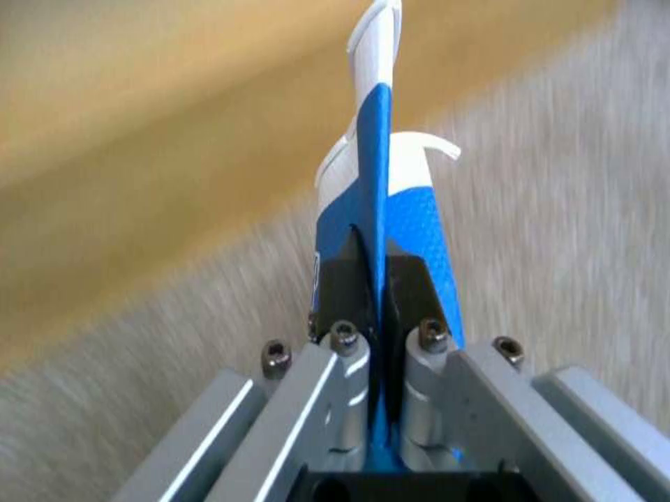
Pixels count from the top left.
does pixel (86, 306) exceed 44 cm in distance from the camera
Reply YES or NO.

NO

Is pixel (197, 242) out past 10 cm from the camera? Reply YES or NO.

YES

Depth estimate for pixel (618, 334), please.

17.9 cm

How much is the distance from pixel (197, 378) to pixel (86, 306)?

7.9 cm

